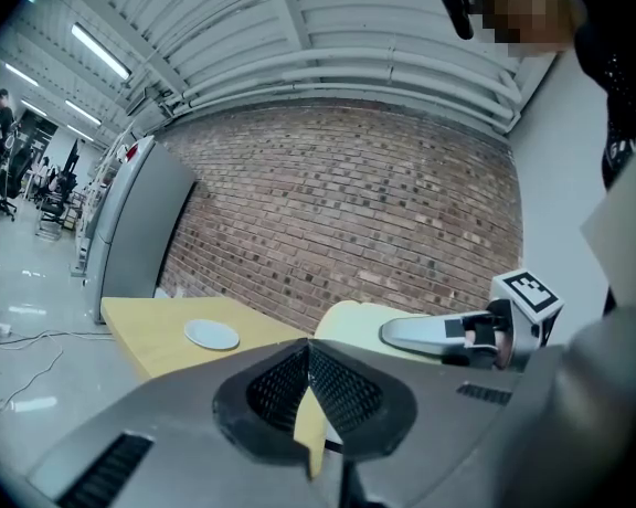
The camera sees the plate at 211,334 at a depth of 40.7 centimeters.
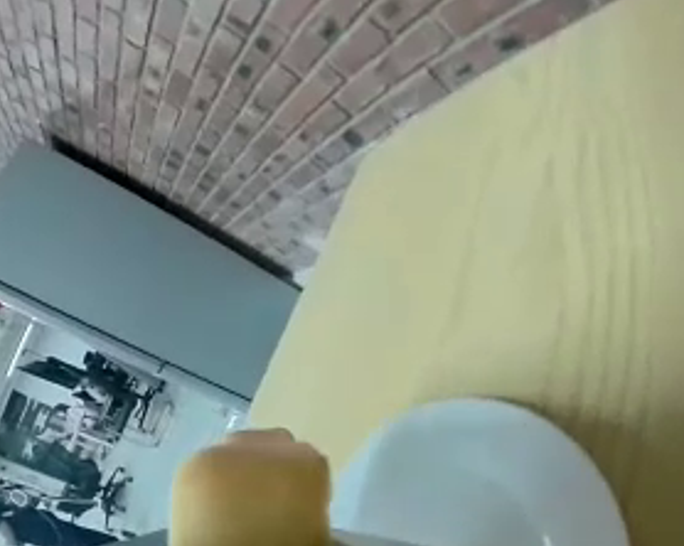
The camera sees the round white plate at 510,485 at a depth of 12.9 centimeters.
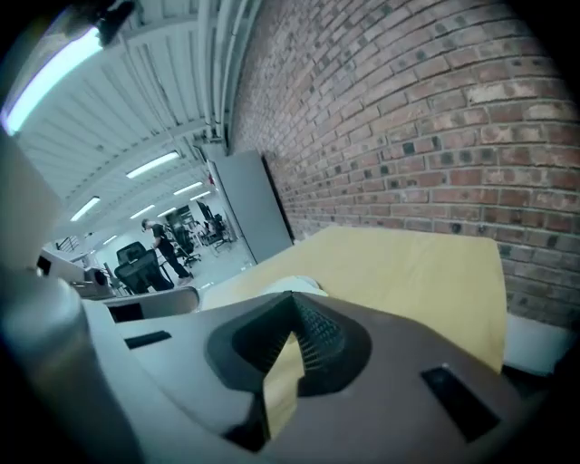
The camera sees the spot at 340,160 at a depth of 68.2 centimeters.
